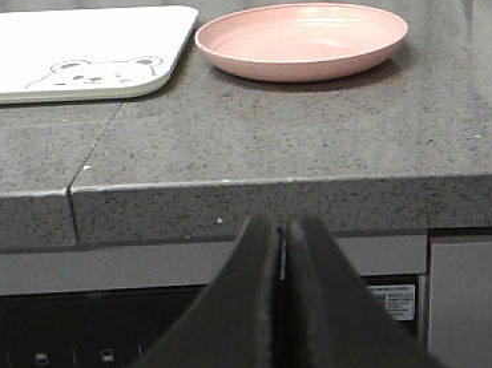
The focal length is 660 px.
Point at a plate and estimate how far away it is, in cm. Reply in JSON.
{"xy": [293, 41], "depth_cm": 65.6}
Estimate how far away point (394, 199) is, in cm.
41.5
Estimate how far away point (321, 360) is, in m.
0.07
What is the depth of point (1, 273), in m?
0.45
